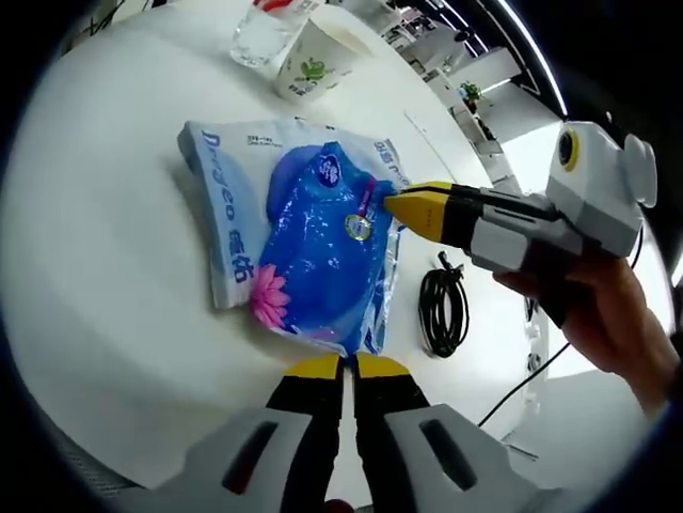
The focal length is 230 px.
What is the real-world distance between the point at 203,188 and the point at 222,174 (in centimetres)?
1.8

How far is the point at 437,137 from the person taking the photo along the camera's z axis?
0.452 m

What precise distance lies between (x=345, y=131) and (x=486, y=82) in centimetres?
604.2

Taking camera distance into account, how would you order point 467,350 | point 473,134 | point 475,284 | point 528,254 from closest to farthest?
point 528,254, point 467,350, point 475,284, point 473,134

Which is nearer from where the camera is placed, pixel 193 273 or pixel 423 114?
pixel 193 273

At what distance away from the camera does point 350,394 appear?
143 millimetres

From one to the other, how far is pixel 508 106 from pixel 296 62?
5.961 meters

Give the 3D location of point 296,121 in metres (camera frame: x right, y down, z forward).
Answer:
(-0.043, -0.109, 0.160)

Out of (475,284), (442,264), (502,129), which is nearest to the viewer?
(442,264)

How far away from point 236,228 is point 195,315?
0.052 m

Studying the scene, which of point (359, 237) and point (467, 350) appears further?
point (467, 350)

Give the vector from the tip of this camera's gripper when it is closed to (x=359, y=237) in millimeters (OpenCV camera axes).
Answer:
(9, -60, 14)

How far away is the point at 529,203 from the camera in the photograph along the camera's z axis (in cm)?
10.9

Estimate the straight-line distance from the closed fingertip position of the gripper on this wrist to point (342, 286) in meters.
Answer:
0.032

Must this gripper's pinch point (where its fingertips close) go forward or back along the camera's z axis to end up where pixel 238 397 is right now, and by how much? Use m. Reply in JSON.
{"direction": "back", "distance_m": 0.027}

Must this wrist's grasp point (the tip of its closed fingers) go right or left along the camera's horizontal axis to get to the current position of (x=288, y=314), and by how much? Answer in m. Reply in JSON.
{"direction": "left", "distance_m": 0.028}

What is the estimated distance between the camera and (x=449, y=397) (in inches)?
9.16

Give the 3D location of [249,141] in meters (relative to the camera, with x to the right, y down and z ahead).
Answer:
(-0.065, -0.073, 0.125)

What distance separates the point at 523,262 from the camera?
0.092 metres

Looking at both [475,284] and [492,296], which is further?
[492,296]

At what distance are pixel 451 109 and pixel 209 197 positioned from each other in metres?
3.642

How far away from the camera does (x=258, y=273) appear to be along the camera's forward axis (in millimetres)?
111

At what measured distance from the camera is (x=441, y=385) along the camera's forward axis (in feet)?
0.735

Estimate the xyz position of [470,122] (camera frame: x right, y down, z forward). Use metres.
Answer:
(1.827, -1.967, 2.596)

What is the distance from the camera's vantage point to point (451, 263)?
0.996ft

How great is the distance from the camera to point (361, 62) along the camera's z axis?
320 millimetres

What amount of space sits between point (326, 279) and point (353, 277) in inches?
0.68
